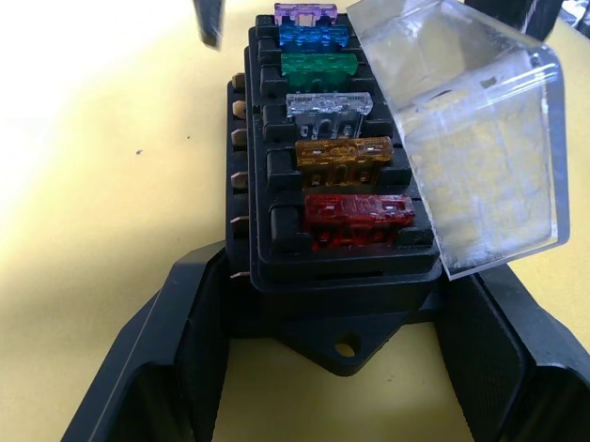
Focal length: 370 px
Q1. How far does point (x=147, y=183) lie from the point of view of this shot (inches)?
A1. Around 4.8in.

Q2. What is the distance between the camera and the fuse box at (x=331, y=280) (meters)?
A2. Around 0.073m.

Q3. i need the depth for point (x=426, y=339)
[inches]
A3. Around 3.5in.

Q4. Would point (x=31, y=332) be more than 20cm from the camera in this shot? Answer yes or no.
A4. No.

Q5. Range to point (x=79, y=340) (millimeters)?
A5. Around 88mm.

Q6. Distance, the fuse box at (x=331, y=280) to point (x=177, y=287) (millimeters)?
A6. Around 29mm.

